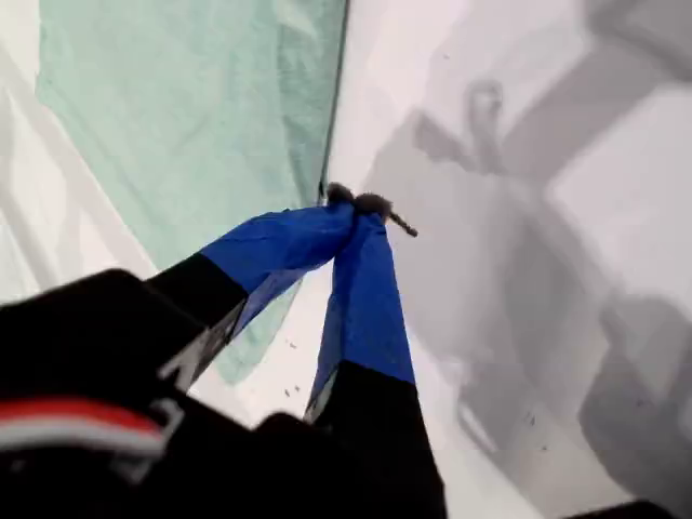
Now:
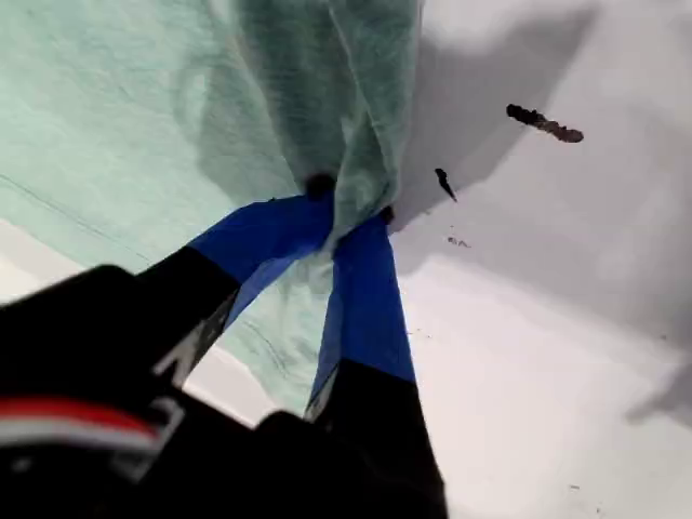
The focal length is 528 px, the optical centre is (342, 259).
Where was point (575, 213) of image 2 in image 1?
[426, 263]
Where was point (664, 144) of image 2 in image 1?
[466, 227]
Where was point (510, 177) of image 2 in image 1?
[396, 231]
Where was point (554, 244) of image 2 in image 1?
[415, 284]
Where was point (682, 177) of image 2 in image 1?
[475, 250]
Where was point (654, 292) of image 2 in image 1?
[463, 331]
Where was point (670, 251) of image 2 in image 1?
[471, 301]
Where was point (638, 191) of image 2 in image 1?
[455, 255]
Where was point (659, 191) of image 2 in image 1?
[464, 257]
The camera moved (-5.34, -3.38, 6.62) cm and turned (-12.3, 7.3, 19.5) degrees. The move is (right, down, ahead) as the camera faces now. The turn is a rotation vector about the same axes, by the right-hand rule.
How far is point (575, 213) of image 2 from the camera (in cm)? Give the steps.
Match in image 1: (426, 263)
Lens distortion: small
Corrected for the turn = (426, 263) rotated by (12.3, -7.3, -19.5) degrees = (337, 133)
Disparity in x = 337 − 575 = -238 px
Pixels from centre = 337 − 342 = -5 px
Depth = (focal length × move right − pixels from centre × move ahead) ÷ disparity = (528 × (-5.34) − (-5) × 6.62) ÷ (-238) = (-2819.52 − (-33.1)) ÷ (-238) = -2786.42 ÷ (-238) = 11.7 cm
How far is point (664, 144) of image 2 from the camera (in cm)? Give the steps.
Match in image 1: (466, 227)
Lens distortion: small
Corrected for the turn = (466, 227) rotated by (12.3, -7.3, -19.5) degrees = (364, 84)
Disparity in x = 364 − 664 = -300 px
Pixels from centre = 364 − 342 = 22 px
Depth = (focal length × move right − pixels from centre × move ahead) ÷ disparity = (528 × (-5.34) − 22 × 6.62) ÷ (-300) = (-2819.52 − 145.64) ÷ (-300) = -2965.16 ÷ (-300) = 9.9 cm
